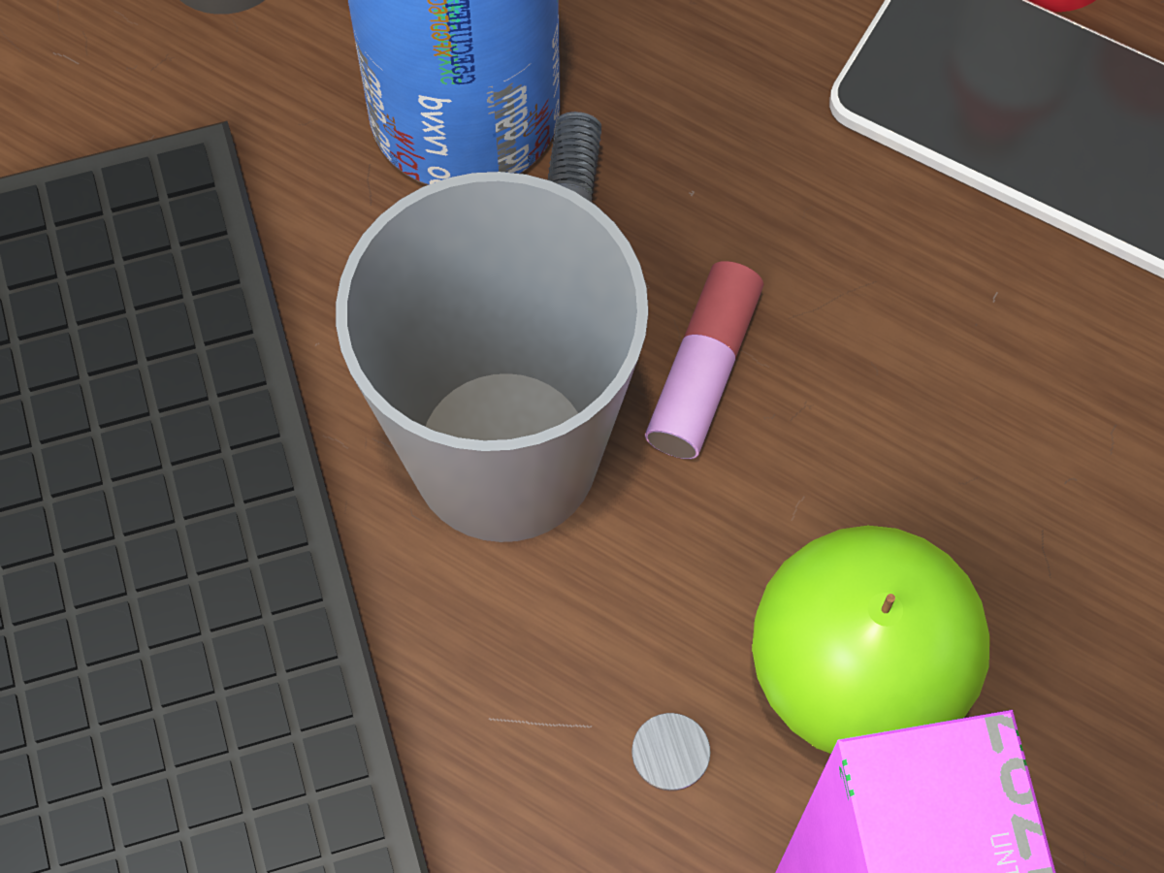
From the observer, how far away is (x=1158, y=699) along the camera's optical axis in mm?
614

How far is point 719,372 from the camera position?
2.100 ft

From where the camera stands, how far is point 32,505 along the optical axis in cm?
62.3

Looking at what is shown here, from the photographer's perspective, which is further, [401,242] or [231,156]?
[231,156]

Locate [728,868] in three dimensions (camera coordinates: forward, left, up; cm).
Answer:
(59.3, -4.4, -12.8)

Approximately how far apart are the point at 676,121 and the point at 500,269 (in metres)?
0.125

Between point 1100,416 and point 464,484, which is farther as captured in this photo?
point 1100,416

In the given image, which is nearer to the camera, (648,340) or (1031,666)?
(1031,666)

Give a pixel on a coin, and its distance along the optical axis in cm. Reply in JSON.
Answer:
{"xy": [670, 752], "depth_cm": 60.5}

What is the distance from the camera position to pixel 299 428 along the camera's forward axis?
63.4cm

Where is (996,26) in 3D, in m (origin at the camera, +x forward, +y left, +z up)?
(0.701, -0.146, 0.144)

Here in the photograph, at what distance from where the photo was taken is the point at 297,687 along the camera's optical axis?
0.598m

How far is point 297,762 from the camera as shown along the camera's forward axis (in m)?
0.588

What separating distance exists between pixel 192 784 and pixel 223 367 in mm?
135

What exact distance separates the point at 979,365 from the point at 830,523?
7.6 centimetres

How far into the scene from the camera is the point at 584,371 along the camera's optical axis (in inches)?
24.59

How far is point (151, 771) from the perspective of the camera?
587 millimetres

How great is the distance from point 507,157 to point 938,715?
0.777 feet
